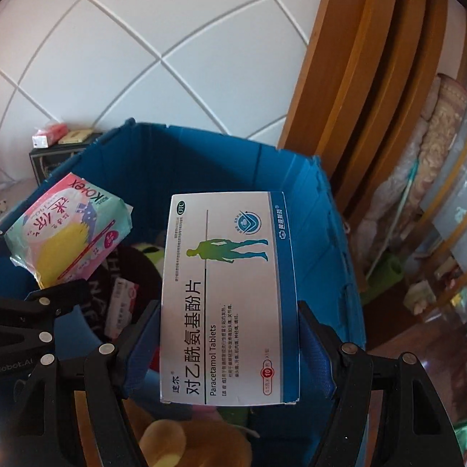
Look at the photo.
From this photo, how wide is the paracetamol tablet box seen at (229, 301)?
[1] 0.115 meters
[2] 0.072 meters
[2] 0.072 meters
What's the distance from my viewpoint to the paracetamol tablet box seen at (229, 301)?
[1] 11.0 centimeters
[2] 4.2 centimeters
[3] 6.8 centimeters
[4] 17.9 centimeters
[1] 11.0 centimeters
